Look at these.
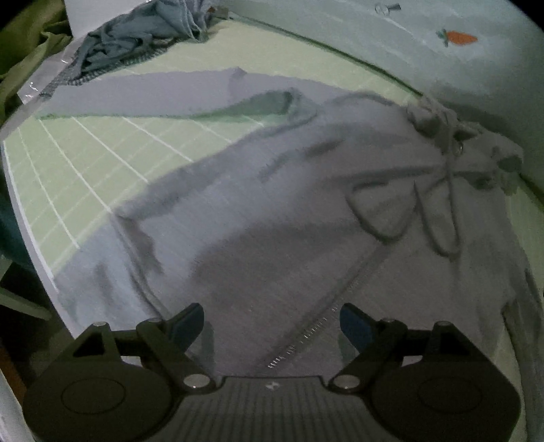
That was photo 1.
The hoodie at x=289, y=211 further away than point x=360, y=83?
no

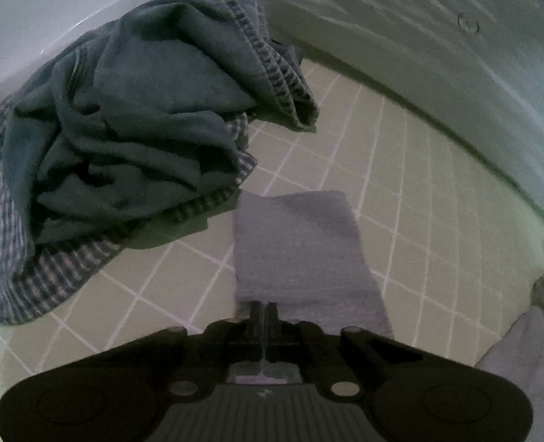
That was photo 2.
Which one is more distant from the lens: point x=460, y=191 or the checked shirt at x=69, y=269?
point x=460, y=191

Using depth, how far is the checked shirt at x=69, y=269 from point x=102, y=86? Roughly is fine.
124 millimeters

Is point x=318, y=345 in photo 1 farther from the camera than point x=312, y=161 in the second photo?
no

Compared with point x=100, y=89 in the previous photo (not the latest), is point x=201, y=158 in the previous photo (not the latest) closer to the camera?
yes

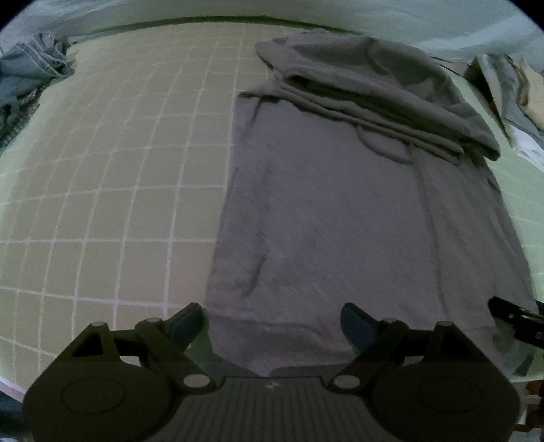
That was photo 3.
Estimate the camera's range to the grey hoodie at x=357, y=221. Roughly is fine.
170 millimeters

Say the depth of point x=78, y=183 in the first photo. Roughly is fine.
217 millimeters

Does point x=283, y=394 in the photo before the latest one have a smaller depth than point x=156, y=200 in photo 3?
yes

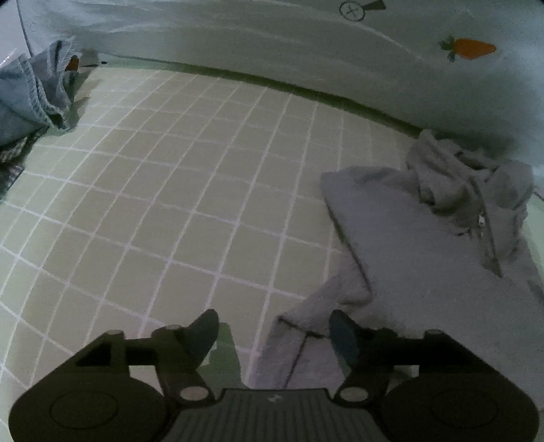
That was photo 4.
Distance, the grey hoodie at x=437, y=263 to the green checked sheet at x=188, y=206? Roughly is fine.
219 millimeters

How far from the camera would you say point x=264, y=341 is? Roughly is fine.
160 millimeters

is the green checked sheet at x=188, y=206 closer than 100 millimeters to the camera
no

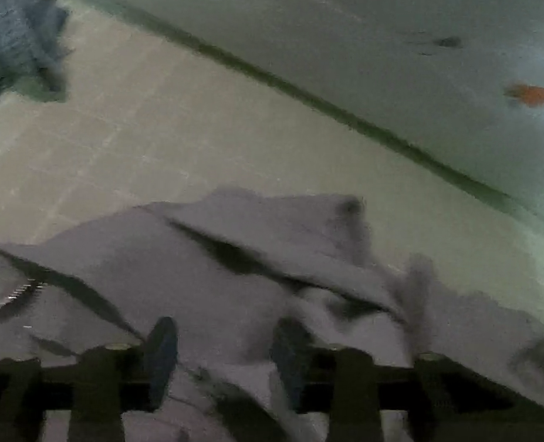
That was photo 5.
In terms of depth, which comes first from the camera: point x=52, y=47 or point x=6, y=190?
point x=6, y=190

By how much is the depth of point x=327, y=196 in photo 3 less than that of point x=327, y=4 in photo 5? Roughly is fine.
225 millimeters

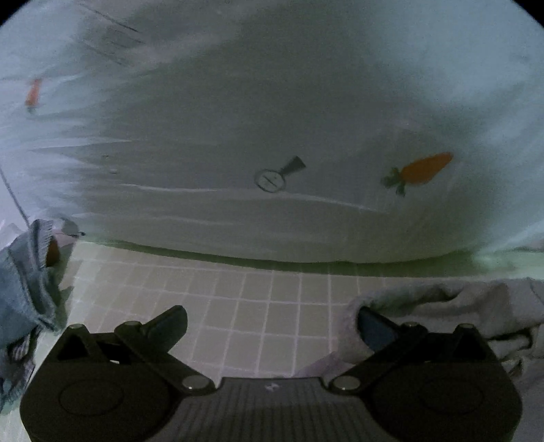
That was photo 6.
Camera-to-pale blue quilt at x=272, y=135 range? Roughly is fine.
213 millimeters

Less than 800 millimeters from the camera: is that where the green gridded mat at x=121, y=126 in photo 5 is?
yes

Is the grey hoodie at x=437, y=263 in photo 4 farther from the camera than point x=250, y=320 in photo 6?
no

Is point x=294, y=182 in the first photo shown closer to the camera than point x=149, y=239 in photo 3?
no

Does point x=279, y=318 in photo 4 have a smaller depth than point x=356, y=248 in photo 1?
yes

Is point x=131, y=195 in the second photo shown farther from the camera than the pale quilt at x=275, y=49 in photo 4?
no

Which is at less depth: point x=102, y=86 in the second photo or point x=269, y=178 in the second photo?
point x=102, y=86 in the second photo

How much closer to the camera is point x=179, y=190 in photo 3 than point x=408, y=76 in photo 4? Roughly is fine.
100 millimeters

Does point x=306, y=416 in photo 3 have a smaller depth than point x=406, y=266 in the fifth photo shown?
yes

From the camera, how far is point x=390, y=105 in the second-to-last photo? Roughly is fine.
482 millimeters

